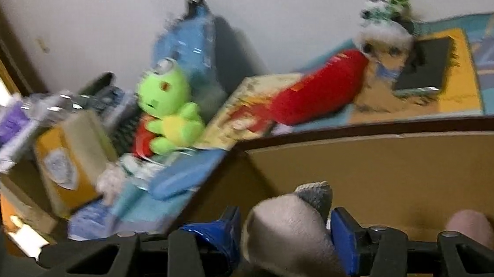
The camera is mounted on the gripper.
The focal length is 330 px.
Query: Does a 12 cm opening suffice to grasp the long red plush cushion at 321,92 across its width? Yes or no?
Result: Yes
Query: How far are the long red plush cushion at 321,92 and the cardboard box at 438,169 from each other (cm)? Leave out the unit.
Result: 27.5
Query: What's the z-distance of the cardboard box at 438,169 from the camera (cm)? Leave out the unit.
Result: 22.4
Query: Compute the norm of the vector from the dark smartphone at 423,74 to the green frog plush at 170,124. (Unit: cm) Leave out the unit.
Result: 45.9
